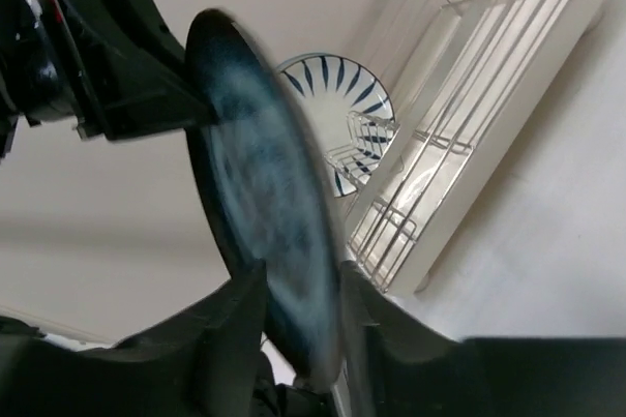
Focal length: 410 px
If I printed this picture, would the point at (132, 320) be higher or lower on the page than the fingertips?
lower
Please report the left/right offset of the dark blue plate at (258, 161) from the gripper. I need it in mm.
28 mm left
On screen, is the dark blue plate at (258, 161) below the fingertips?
no
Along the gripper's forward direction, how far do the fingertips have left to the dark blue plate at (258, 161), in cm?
8.5 cm
